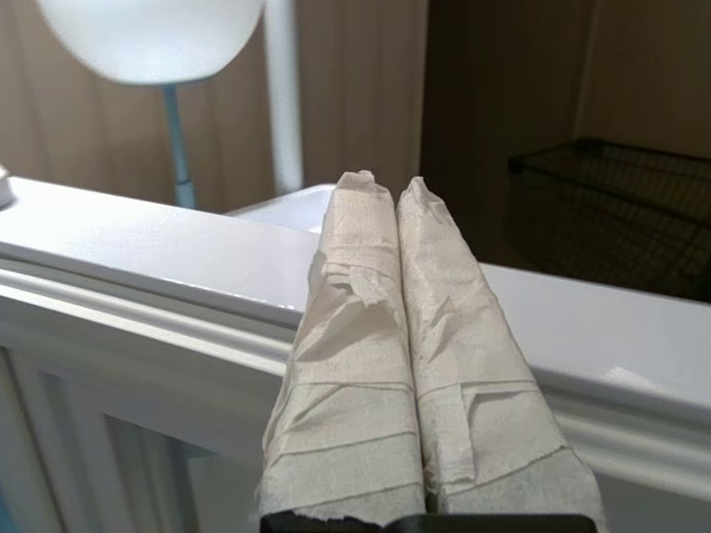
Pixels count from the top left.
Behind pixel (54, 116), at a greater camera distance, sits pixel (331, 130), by 254 mm.
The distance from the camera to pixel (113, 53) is 511 mm.
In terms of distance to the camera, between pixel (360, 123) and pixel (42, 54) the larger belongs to pixel (360, 123).
